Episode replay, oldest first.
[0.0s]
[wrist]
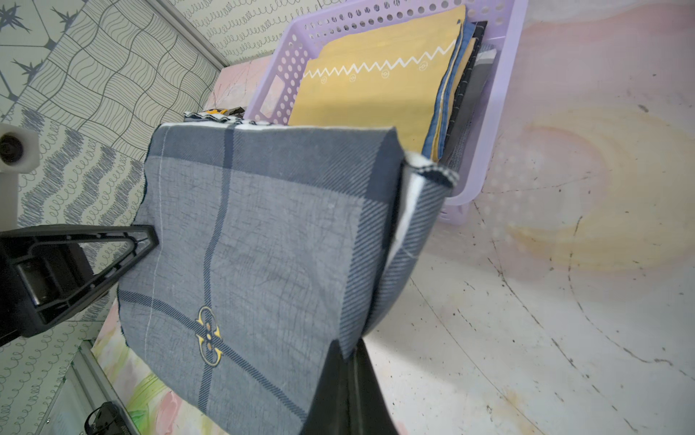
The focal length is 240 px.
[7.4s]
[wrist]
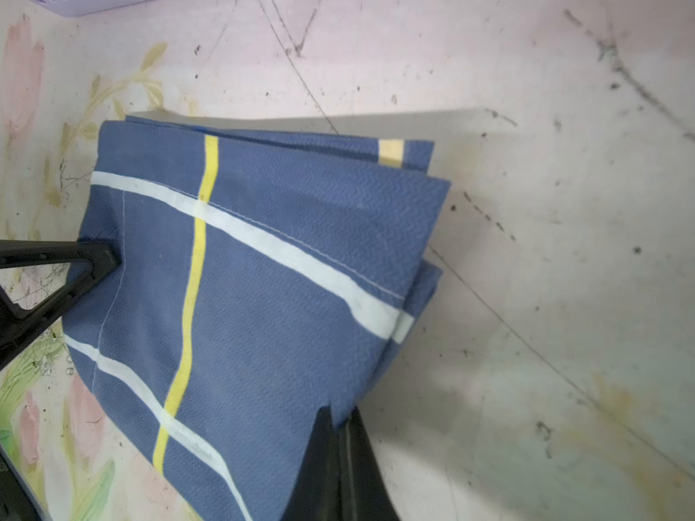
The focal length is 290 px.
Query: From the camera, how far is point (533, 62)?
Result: 9.3 cm
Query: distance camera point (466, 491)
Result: 10.4 cm
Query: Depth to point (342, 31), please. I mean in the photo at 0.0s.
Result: 38.6 cm
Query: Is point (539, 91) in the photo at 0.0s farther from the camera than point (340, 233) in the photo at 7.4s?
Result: Yes
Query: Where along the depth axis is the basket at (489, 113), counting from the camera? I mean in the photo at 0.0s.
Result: 19.8 cm
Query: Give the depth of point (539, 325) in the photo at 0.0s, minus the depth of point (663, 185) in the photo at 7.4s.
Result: 12.3 cm
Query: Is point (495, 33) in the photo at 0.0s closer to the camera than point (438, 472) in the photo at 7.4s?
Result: No
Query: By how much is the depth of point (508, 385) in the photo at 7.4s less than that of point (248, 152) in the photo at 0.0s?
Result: 4.1 cm
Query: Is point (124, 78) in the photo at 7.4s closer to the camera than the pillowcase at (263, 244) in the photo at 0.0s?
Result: No
